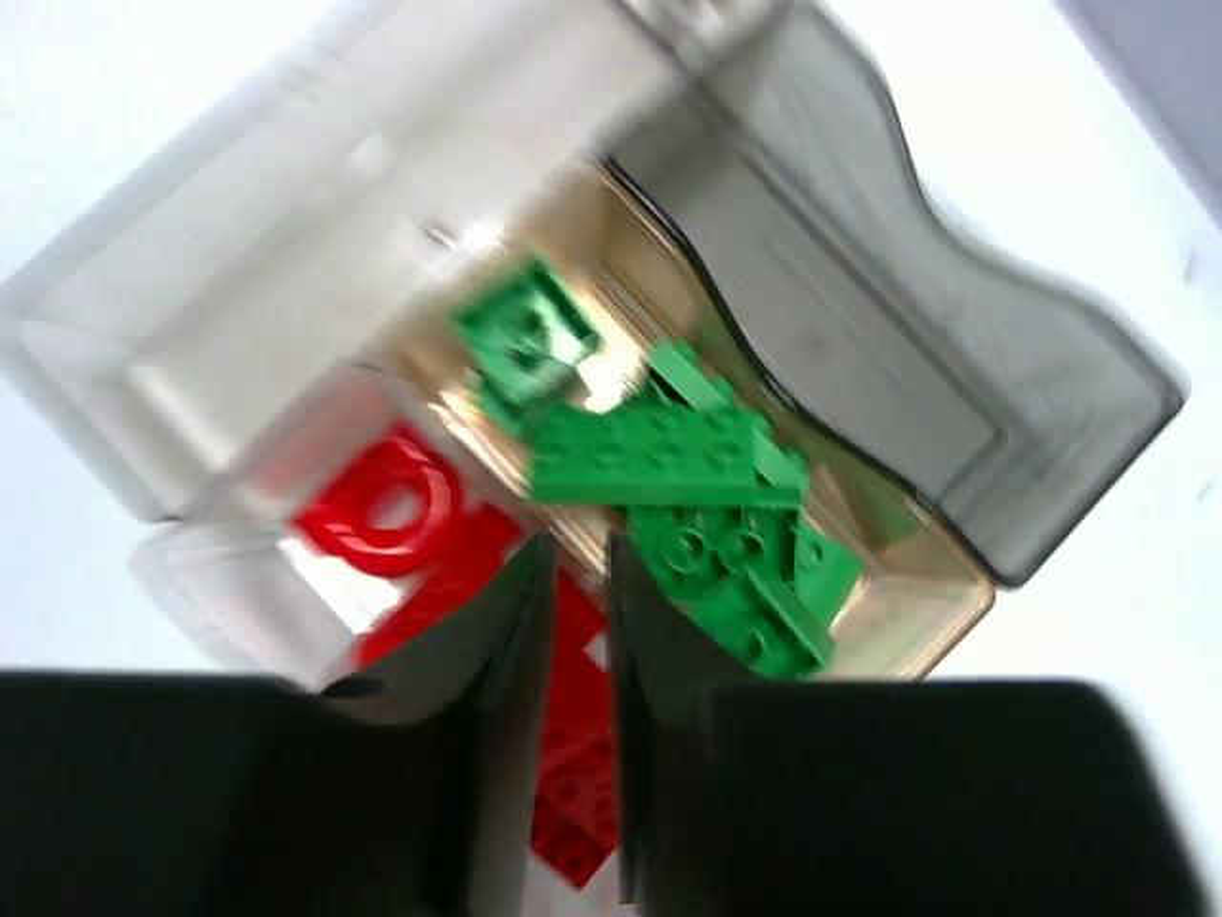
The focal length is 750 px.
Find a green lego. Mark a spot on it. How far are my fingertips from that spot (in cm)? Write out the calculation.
Where the fingertips would meet: pixel (579, 553), depth ≈ 14.9 cm
Green lego: pixel (527, 335), depth ≈ 21.0 cm
Forward = object depth - fingertip depth = 21.0 - 14.9 = 6.1 cm
Right of the fingertips ≈ -1.7 cm
Down from the fingertips ≈ -5.4 cm
Total distance = √(forward² + right² + down²) = √(6.1² + (-1.7)² + (-5.4)²) = 8.3 cm
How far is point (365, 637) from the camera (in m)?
0.248
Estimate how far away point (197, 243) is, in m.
0.263
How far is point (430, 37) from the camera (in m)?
0.274
